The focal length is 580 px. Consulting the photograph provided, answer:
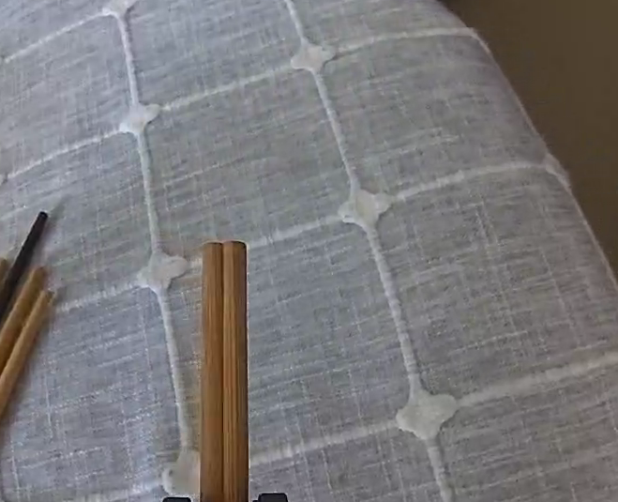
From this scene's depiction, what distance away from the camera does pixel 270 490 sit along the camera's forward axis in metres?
0.19

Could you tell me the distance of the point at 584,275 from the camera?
0.20 m

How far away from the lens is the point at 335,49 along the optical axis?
26.0 centimetres

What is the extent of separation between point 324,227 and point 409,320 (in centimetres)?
4.3

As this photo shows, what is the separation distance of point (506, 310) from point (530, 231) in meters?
0.03

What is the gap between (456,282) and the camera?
0.685ft

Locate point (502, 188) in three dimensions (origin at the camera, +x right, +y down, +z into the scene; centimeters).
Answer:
(6.4, -2.1, 22.1)

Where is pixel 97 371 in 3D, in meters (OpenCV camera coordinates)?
(-0.071, 0.040, 0.220)

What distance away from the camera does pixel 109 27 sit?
0.958 ft

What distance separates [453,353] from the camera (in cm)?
19.9

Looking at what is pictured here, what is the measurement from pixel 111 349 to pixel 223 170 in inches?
2.95

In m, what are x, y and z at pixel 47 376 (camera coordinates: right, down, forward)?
(-0.090, 0.043, 0.223)

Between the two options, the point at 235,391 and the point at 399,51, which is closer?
the point at 235,391

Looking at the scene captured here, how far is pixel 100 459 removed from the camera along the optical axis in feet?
0.68

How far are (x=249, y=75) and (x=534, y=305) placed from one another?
138 mm

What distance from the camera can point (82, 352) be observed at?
22.4 centimetres

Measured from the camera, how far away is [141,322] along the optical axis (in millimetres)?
225

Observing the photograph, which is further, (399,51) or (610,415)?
(399,51)

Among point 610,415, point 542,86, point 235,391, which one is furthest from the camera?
point 542,86

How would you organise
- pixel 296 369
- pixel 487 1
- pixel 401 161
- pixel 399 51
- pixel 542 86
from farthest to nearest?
pixel 487 1 > pixel 542 86 > pixel 399 51 > pixel 401 161 > pixel 296 369

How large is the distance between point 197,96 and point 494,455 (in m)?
0.17

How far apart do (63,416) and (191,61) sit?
0.15 meters

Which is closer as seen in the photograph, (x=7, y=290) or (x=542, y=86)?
(x=7, y=290)
